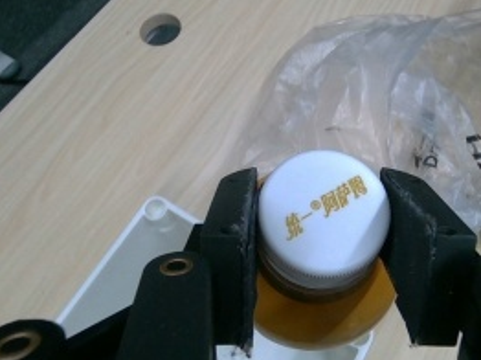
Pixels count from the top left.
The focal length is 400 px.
Prompt: For my lab report, what is the width of the white cap (mm)?
Response: 29mm.

Prompt: i need the depth for the white cap
(Unit: mm)
Response: 90mm.

